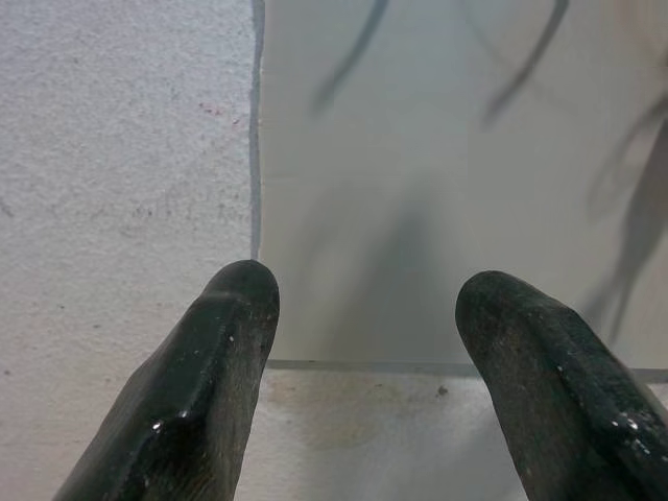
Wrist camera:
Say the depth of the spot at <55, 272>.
0.182 metres

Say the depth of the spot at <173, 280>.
0.187 metres

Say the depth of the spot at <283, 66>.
0.155 metres

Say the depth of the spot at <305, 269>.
0.185 metres

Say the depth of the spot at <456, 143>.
0.170 metres

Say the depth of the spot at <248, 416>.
0.083 metres

